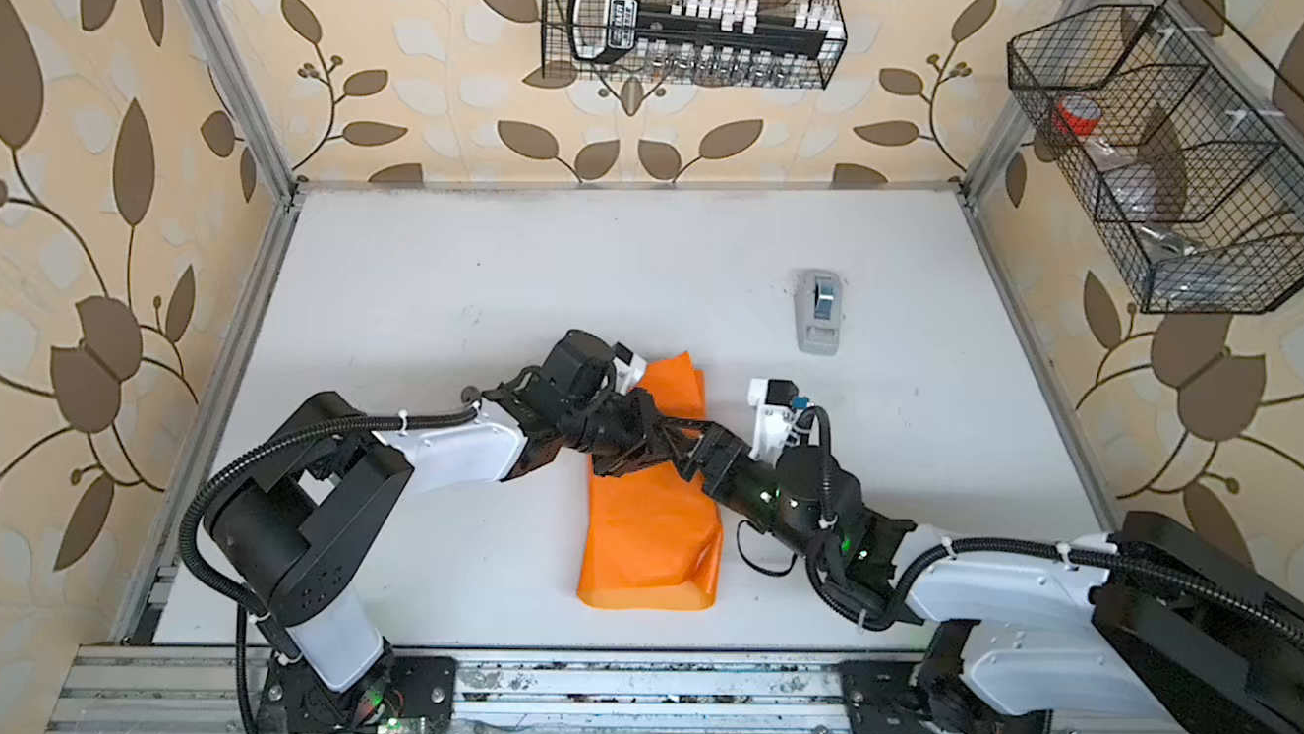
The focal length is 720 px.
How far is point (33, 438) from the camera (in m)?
0.729
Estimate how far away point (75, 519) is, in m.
0.775
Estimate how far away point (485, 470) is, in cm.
62.3
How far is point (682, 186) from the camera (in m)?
1.255
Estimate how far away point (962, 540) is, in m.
0.571
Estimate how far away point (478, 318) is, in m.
1.065
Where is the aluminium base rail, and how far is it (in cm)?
(88, 698), 76.7 cm
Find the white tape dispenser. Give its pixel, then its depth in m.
(818, 292), 1.026 m
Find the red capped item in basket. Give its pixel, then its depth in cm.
(1080, 112), 88.8 cm
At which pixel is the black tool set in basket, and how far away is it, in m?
(608, 16), 0.849 m
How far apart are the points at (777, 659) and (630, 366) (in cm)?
34.9
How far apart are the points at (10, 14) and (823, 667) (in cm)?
106.2
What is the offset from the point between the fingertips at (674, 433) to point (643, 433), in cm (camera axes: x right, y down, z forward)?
-4.0, -1.5, -6.4
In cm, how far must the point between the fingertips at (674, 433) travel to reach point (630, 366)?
9.2
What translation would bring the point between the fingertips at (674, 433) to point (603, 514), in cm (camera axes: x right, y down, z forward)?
-8.1, 8.7, -1.3
